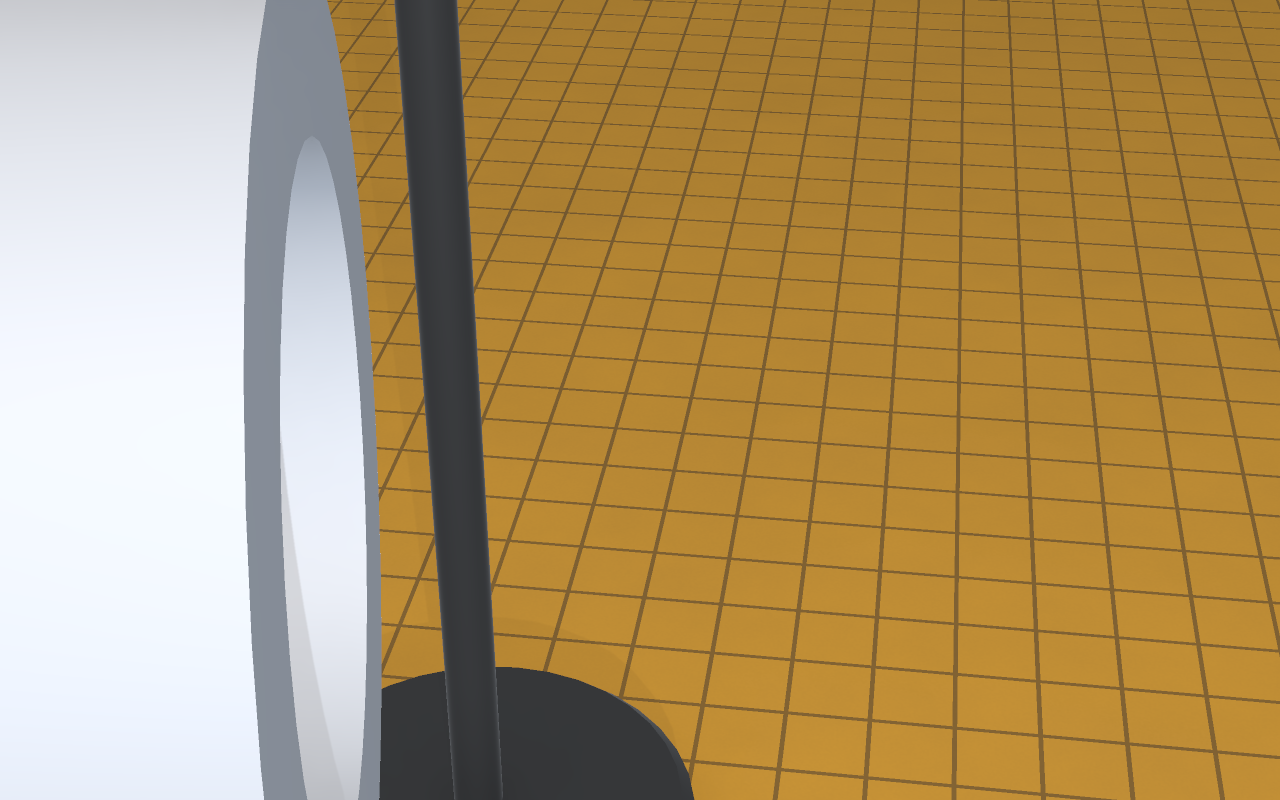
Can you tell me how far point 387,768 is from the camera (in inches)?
18.44

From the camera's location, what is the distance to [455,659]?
43.2 centimetres

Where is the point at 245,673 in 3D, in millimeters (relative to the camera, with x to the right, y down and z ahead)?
(-30, 21, 147)

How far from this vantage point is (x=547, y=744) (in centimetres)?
47.5

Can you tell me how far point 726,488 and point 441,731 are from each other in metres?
0.148

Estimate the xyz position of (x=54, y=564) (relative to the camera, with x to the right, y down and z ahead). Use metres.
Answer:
(-0.044, 0.012, 0.145)

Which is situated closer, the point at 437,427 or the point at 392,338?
the point at 437,427

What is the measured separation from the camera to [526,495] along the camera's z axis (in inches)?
23.31

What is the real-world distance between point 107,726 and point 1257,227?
0.664m

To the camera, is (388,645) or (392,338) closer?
(388,645)

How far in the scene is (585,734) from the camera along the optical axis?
0.478 metres

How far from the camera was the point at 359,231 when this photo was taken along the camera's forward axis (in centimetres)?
24.7

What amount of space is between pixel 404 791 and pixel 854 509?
0.598ft

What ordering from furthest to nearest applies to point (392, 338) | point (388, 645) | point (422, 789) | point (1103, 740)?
point (392, 338) → point (388, 645) → point (1103, 740) → point (422, 789)

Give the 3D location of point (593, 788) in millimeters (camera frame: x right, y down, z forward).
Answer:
(-11, 92, 462)

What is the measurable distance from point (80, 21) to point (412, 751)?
33.1 centimetres

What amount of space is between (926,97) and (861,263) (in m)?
0.163

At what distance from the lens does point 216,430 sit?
146 mm

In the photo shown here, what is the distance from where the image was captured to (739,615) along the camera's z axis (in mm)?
541

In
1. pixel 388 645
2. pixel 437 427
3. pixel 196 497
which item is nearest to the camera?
pixel 196 497

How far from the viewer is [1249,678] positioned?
51.7 centimetres

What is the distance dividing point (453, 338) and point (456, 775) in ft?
0.387
